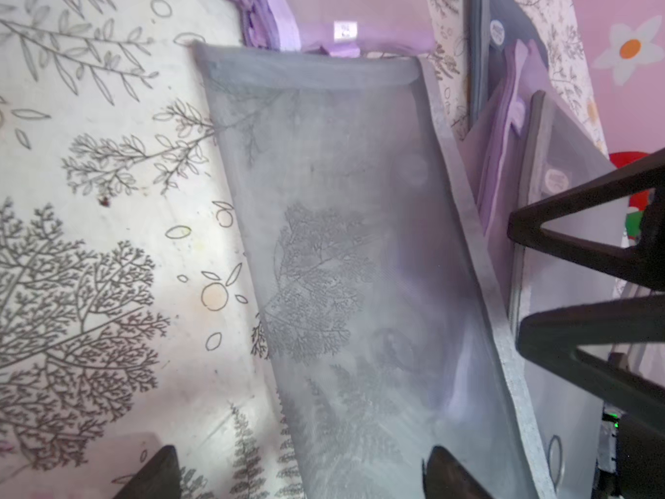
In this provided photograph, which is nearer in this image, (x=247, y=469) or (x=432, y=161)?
(x=247, y=469)

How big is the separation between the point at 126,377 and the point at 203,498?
0.138 feet

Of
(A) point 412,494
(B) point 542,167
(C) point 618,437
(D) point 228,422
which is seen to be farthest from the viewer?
(C) point 618,437

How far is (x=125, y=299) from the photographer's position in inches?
3.50

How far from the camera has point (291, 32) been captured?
0.426 ft

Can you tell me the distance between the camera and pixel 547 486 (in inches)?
6.39

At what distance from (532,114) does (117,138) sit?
0.228 m

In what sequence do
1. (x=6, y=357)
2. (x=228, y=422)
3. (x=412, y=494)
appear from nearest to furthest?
(x=6, y=357)
(x=228, y=422)
(x=412, y=494)

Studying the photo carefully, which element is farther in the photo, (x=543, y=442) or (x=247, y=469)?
(x=543, y=442)

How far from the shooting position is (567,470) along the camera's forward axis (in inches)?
7.72

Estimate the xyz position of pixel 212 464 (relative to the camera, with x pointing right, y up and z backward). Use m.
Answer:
(-0.037, -0.062, -0.095)

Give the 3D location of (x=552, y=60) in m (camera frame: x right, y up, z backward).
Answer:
(0.200, 0.161, -0.331)

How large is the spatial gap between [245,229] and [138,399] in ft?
0.193

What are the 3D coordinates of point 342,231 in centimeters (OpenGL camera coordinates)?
(0.4, 0.6, -14.0)

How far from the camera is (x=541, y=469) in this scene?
0.530 ft

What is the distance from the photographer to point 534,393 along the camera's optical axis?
175 mm

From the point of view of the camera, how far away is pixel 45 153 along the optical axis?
8.3cm

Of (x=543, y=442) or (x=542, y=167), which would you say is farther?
(x=542, y=167)

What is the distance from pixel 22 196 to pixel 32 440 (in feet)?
0.188

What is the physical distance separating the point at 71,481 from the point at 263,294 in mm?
70

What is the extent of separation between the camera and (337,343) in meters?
0.131

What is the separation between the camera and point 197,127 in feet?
0.361

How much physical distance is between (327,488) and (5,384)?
105 mm
